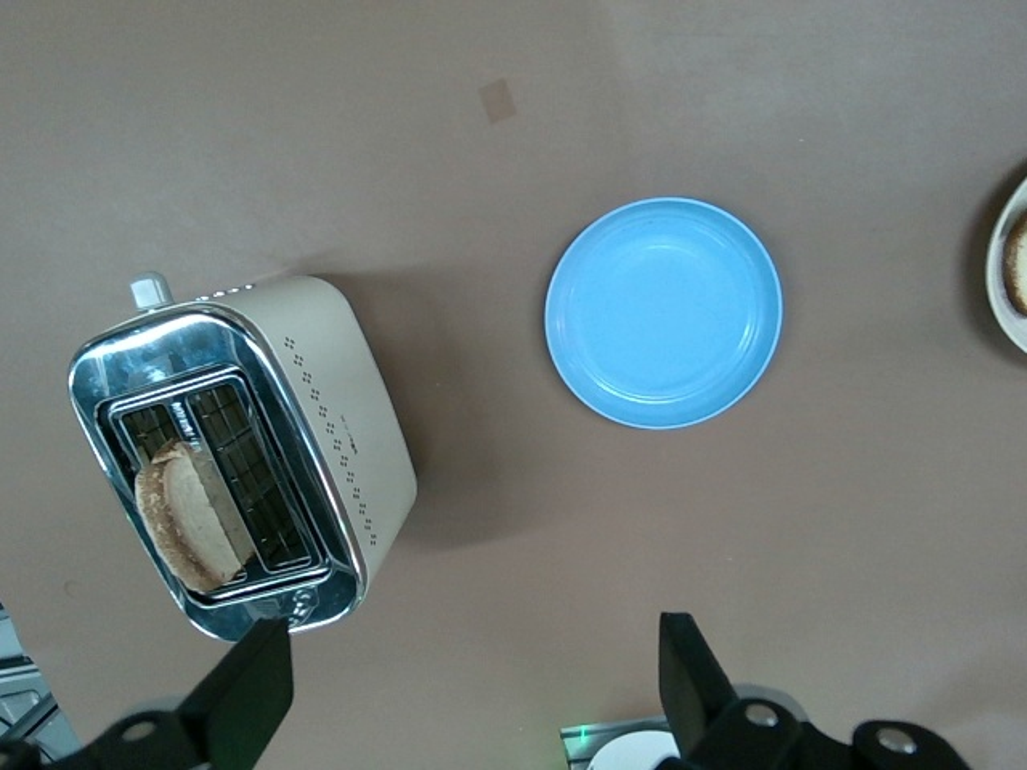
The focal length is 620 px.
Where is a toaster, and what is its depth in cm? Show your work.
Location: (254, 376)
Edges: (187, 302), (331, 621)
Size in the image = sqrt((331 - 187)**2 + (621 - 302)**2) = 350 px
True size ~ 24.4 cm
Distance from the camera = focal length * true size / size in the image = 620 * 24.4 / 350 = 43.2 cm
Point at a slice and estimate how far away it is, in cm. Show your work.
Location: (183, 498)
Edges: (158, 451), (224, 585)
Size in the image = sqrt((224 - 158)**2 + (585 - 451)**2) = 149 px
True size ~ 9.9 cm
Distance from the camera = focal length * true size / size in the image = 620 * 9.9 / 149 = 41.2 cm
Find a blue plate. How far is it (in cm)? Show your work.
Location: (665, 303)
Edges: (546, 312), (782, 312)
Size in the image = 782 - 546 = 236 px
True size ~ 19.9 cm
Distance from the camera = focal length * true size / size in the image = 620 * 19.9 / 236 = 52.3 cm
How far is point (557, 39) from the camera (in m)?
0.49
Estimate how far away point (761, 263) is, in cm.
51.3
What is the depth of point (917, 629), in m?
0.62
